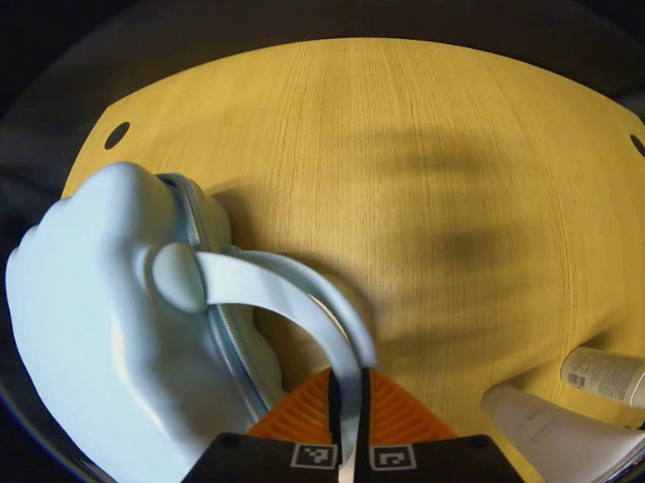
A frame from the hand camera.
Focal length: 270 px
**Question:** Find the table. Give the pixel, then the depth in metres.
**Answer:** <456, 168>, 0.187 m

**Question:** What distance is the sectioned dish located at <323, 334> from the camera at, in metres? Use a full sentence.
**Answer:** I don't see a sectioned dish.

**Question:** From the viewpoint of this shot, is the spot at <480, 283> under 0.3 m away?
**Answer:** yes

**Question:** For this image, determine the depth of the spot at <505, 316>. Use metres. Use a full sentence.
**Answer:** The camera is separated from the spot at <505, 316> by 0.154 m.

